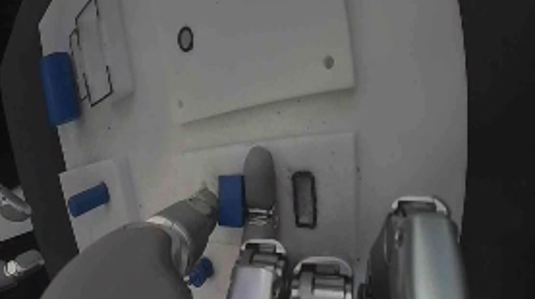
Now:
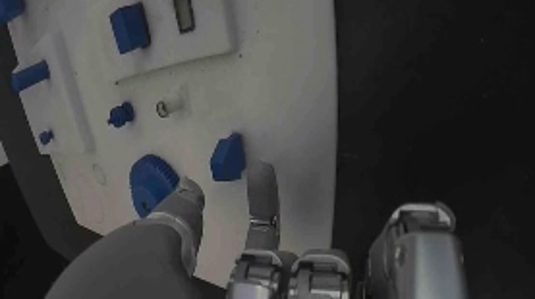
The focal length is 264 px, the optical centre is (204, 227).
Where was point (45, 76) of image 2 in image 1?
[104, 200]
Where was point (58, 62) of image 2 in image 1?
[122, 191]
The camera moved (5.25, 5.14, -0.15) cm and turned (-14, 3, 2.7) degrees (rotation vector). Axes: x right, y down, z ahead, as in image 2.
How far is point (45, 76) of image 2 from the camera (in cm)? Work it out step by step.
In image 1: (104, 200)
Lens distortion: too large to triangulate
Depth by eye ≈ 21.6 cm
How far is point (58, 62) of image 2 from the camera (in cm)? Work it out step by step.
In image 1: (122, 191)
Lens distortion: too large to triangulate
Depth by eye ≈ 20.5 cm
